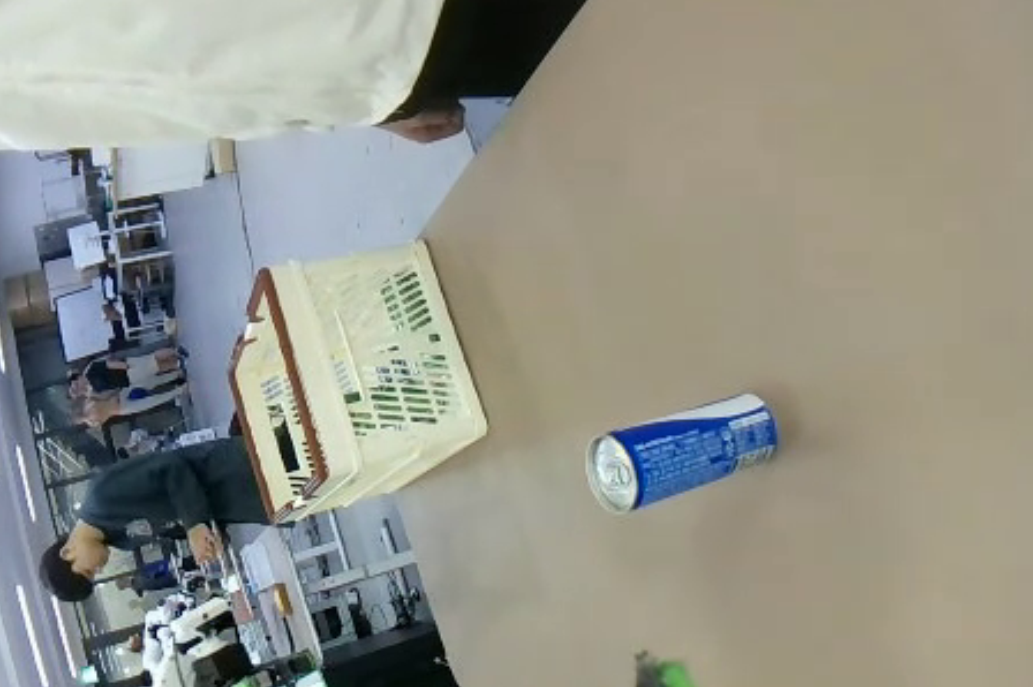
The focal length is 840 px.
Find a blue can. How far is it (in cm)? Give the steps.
Location: (681, 457)
Opposite edges: (672, 417), (693, 490)
Size in pixels = √((693 - 672)² + (490 - 417)²) = 76 px
Real size ≈ 5.1 cm
Depth = focal length × real size / size in pixels = 840 × 5.1 / 76 = 56.4 cm
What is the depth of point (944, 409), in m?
0.421
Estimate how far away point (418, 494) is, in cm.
121.5
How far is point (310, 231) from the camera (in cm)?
393.4
